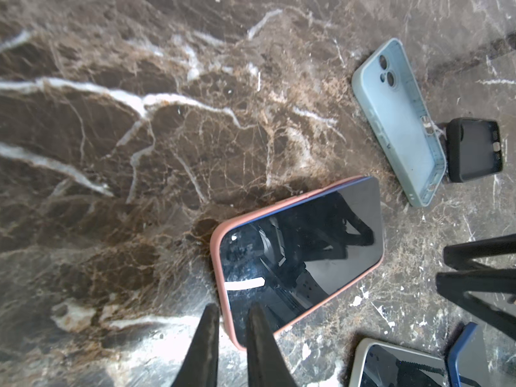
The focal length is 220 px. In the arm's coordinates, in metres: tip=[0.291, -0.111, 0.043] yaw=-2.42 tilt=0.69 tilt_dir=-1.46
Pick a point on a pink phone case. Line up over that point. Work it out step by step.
Pink phone case: pixel (300, 255)
Where the gripper would land: (203, 290)
Offset right in the picture ≈ 0.063 m
Offset up in the picture ≈ 0.015 m
Picture right, in the arm's axes = (cos(yaw), sin(yaw)) = (cos(-2.42), sin(-2.42)) = (-0.751, -0.661)
Picture up, in the arm's axes = (-sin(yaw), cos(yaw)) = (0.661, -0.751)
Move = offset right * picture right + offset up * picture up = 0.063 * (-0.751, -0.661) + 0.015 * (0.661, -0.751) = (-0.037, -0.053) m
Target = tip + move = (0.291, -0.111) + (-0.037, -0.053) = (0.254, -0.164) m
Length of the move = sqrt((-0.037)^2 + (-0.053)^2) = 0.065 m
Lined up before the move (within 0.02 m)? 0.065 >= 0.02, so no
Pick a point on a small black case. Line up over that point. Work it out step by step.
Small black case: pixel (474, 150)
Where the gripper would land: (203, 290)
Offset right in the picture ≈ 0.372 m
Offset up in the picture ≈ 0.117 m
Picture right, in the arm's axes = (cos(yaw), sin(yaw)) = (cos(-2.42), sin(-2.42)) = (-0.751, -0.661)
Picture up, in the arm's axes = (-sin(yaw), cos(yaw)) = (0.661, -0.751)
Move = offset right * picture right + offset up * picture up = 0.372 * (-0.751, -0.661) + 0.117 * (0.661, -0.751) = (-0.202, -0.334) m
Target = tip + move = (0.291, -0.111) + (-0.202, -0.334) = (0.089, -0.445) m
Length of the move = sqrt((-0.202)^2 + (-0.334)^2) = 0.390 m
Lined up before the move (within 0.02 m)? 0.390 >= 0.02, so no
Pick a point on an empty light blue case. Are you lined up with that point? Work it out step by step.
Empty light blue case: pixel (395, 123)
Where the gripper would land: (203, 290)
Offset right in the picture ≈ 0.198 m
Offset up in the picture ≈ 0.125 m
Picture right, in the arm's axes = (cos(yaw), sin(yaw)) = (cos(-2.42), sin(-2.42)) = (-0.751, -0.661)
Picture up, in the arm's axes = (-sin(yaw), cos(yaw)) = (0.661, -0.751)
Move = offset right * picture right + offset up * picture up = 0.198 * (-0.751, -0.661) + 0.125 * (0.661, -0.751) = (-0.066, -0.225) m
Target = tip + move = (0.291, -0.111) + (-0.066, -0.225) = (0.225, -0.336) m
Length of the move = sqrt((-0.066)^2 + (-0.225)^2) = 0.234 m
Lined up (within 0.02 m)? 0.234 >= 0.02, so no
